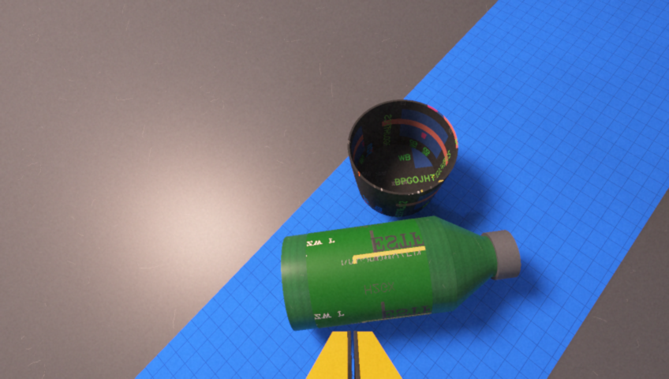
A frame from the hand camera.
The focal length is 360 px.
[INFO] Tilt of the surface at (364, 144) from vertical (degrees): 5°
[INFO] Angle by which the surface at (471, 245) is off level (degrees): 33°
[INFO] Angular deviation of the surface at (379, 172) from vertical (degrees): 90°
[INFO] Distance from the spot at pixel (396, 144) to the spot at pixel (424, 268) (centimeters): 12.4 cm
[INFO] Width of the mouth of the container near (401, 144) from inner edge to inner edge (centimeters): 6.9 cm
